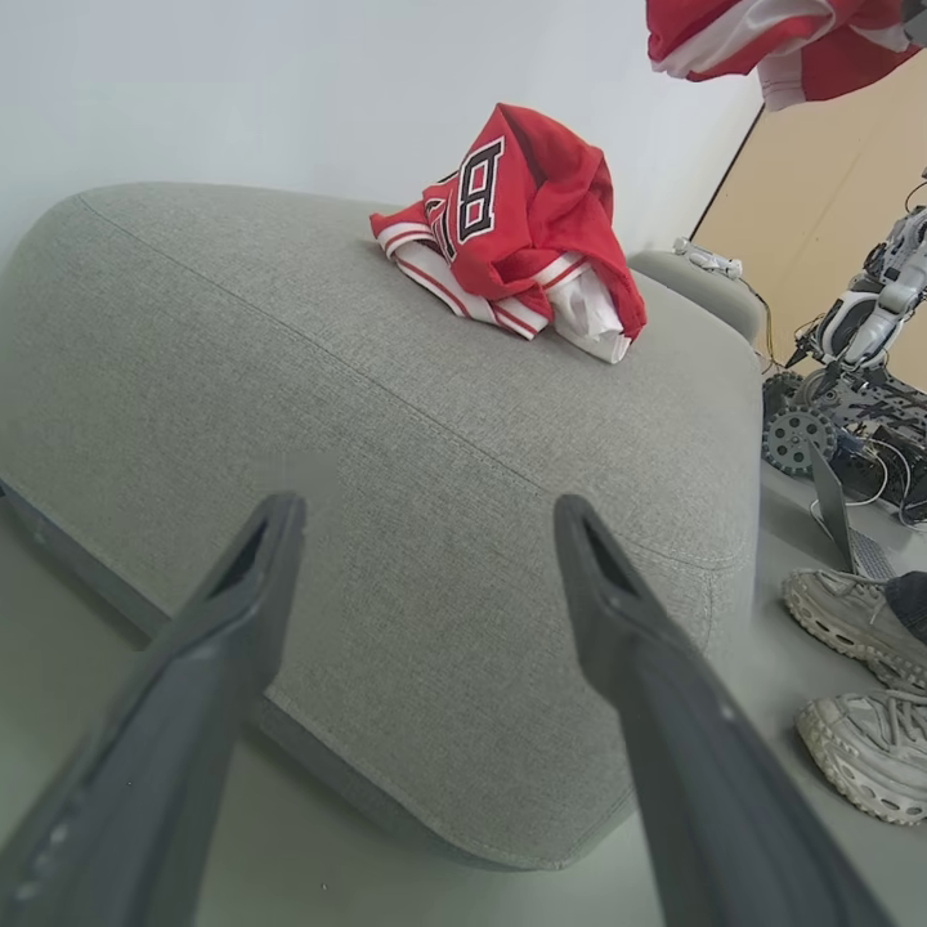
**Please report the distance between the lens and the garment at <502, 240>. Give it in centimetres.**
38.4 centimetres

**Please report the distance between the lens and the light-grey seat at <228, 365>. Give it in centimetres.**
35.3 centimetres

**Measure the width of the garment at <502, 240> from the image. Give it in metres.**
0.161 metres

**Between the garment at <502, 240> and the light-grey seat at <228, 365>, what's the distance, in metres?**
0.184 metres

